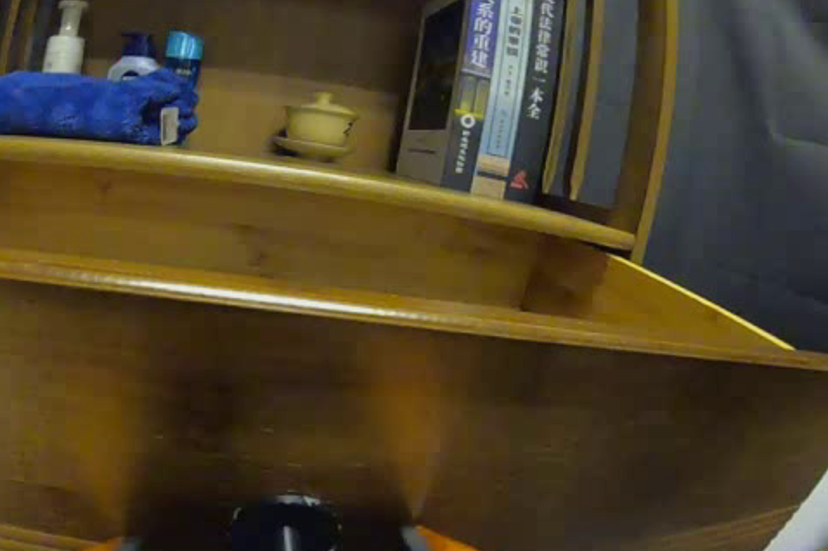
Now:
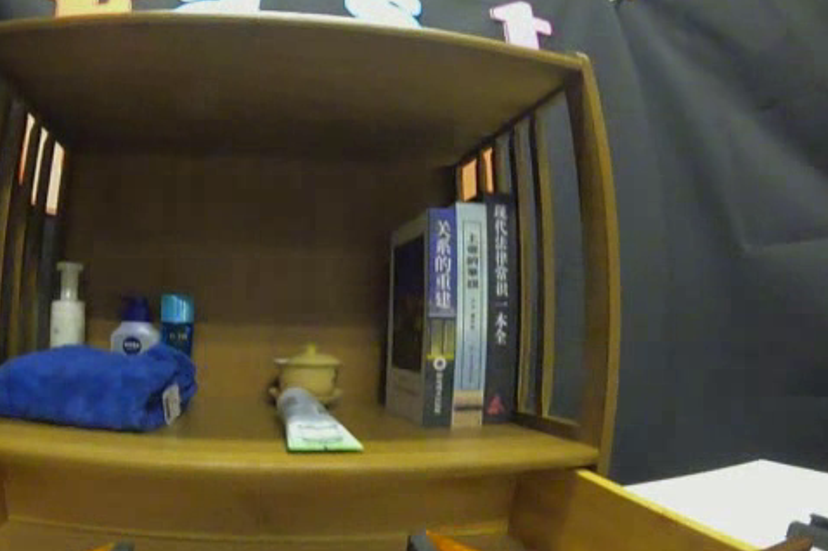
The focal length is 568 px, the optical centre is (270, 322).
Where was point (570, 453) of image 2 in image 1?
[604, 232]
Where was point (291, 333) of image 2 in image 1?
[305, 86]
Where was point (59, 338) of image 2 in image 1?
[52, 68]
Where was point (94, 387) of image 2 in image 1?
[85, 93]
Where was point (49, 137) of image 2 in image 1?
out of view
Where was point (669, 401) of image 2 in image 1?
[669, 263]
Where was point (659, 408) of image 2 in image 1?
[658, 266]
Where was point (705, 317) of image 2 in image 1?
[720, 192]
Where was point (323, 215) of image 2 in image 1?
out of view
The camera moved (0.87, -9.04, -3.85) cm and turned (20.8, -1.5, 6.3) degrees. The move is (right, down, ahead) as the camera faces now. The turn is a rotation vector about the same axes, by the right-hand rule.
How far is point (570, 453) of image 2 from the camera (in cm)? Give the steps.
Same point in image 1: (604, 232)
Lens distortion: too large to triangulate
Depth by eye ≈ 40.6 cm
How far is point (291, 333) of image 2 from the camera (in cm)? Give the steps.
Same point in image 1: (305, 86)
Lens distortion: too large to triangulate
Depth by eye ≈ 77.5 cm
